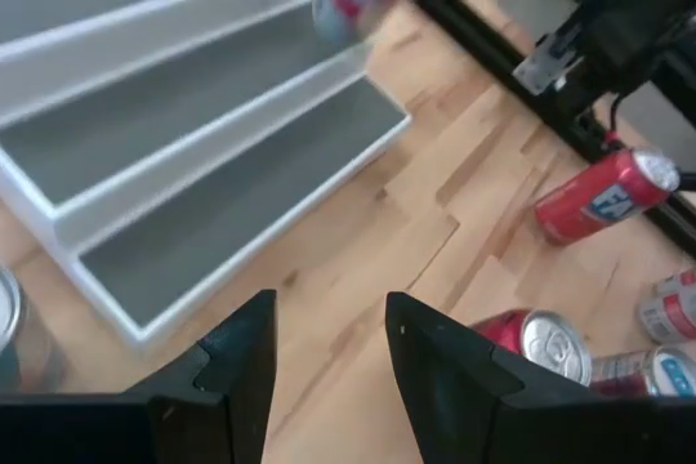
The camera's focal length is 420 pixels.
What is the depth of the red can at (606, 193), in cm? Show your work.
True span ≈ 6.2 cm
Edges: (593, 165), (619, 220)
Span in the image = sqrt((619 - 593)^2 + (220 - 165)^2) = 61 px
Depth = focal length * true span / span in the image = 420 * 6.2 / 61 = 42.7 cm
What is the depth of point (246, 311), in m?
0.091
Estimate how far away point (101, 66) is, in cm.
27.7
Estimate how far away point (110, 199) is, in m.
0.262
